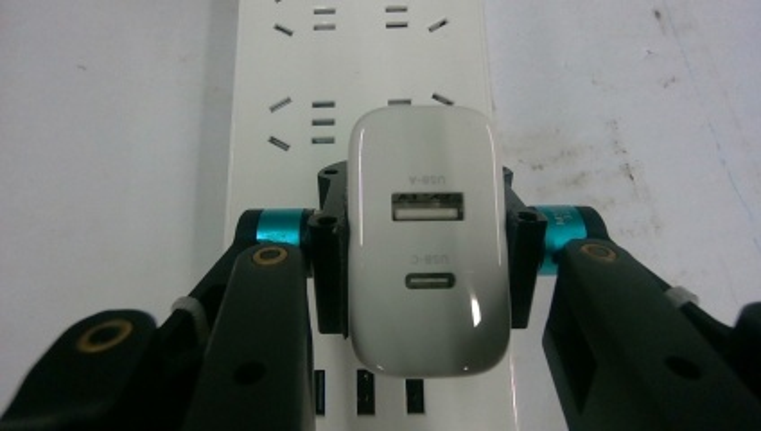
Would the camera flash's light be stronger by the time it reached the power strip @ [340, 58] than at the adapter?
No
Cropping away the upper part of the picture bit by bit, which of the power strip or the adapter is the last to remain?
The adapter
